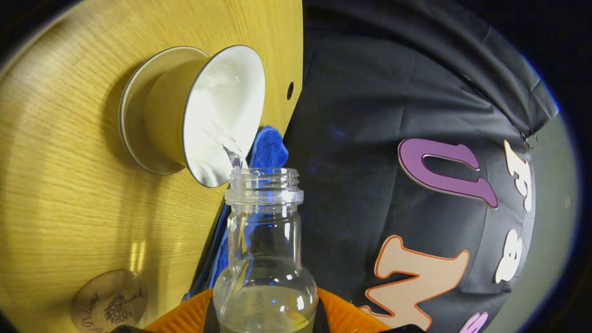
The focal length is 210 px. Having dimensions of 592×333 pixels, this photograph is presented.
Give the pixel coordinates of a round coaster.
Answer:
(109, 304)

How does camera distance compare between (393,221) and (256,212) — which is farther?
(393,221)

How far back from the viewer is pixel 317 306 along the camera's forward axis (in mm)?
93

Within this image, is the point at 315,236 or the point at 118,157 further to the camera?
the point at 315,236

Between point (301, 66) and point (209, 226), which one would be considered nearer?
point (209, 226)

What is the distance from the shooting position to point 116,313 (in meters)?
0.091

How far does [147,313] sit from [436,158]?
0.744m

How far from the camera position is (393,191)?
51.4 centimetres

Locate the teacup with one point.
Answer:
(219, 111)

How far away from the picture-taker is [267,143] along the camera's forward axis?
1.218 feet

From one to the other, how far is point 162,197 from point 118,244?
74mm

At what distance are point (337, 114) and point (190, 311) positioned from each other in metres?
0.568

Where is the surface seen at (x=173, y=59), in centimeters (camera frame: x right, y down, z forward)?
(-7.9, -9.0, 10.6)

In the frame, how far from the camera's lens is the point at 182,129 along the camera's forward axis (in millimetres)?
85

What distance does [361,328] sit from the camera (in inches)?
2.63

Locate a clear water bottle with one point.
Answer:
[265,268]

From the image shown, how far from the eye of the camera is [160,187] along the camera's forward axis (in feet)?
0.557

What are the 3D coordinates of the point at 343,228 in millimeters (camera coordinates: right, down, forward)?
(127, 177, 498)

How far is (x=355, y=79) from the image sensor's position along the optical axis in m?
0.539

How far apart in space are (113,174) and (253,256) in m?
0.125
